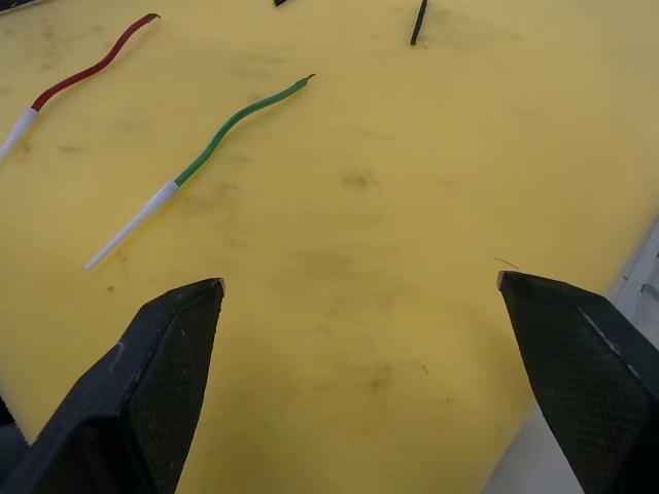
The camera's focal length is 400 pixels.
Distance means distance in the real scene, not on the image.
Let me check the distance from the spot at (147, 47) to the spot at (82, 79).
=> 3.8cm
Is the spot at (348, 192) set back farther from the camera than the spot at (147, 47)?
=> no
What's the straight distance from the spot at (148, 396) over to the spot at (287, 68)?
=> 18.5cm
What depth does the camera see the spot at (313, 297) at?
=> 13.9cm
